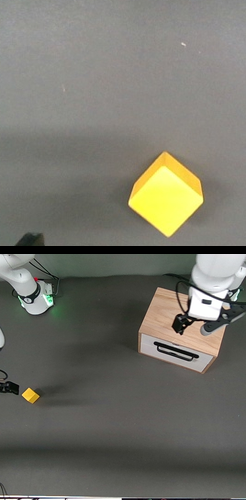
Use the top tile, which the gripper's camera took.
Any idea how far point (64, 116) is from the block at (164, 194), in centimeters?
Approximately 13.1 centimeters.
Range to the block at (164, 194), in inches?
Approximately 12.2 inches.
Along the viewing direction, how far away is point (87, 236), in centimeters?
Approximately 38.8 centimeters.
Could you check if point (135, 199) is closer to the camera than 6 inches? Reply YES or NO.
NO.
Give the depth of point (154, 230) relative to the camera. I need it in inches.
Approximately 14.9 inches.
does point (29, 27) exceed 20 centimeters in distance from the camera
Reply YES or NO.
YES.
